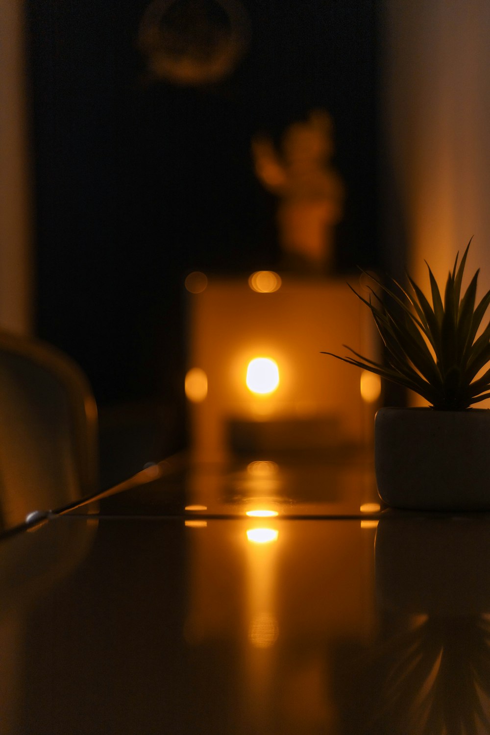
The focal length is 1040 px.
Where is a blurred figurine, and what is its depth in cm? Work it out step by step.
Pixel: (303, 191)
Edge pixels: (296, 123), (313, 272)
Size in the image = √((313 - 296)² + (272 - 123)²) = 150 px
Actual size ≈ 16.0 cm
Depth = focal length × actual size / size in the image = 1040 × 16.0 / 150 = 110.9 cm
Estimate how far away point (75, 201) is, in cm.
120.4
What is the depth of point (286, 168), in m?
1.108
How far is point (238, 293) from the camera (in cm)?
106.5
